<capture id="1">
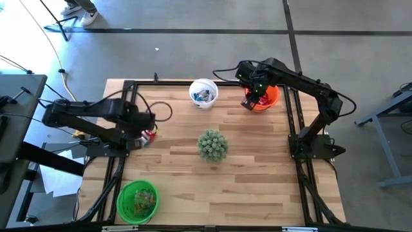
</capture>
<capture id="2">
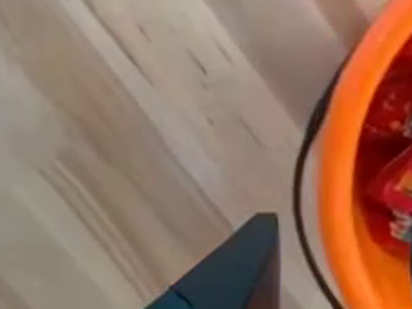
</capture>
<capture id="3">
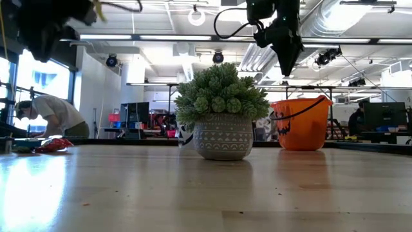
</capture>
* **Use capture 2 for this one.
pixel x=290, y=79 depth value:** 30 centimetres.
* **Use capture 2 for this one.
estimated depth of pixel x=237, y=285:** 8 centimetres.
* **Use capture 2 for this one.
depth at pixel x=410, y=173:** 24 centimetres.
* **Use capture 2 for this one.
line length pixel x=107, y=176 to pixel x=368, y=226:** 14 centimetres.
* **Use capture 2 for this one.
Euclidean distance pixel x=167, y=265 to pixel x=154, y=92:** 9 centimetres.
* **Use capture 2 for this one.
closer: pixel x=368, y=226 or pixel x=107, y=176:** Pixel x=368, y=226.
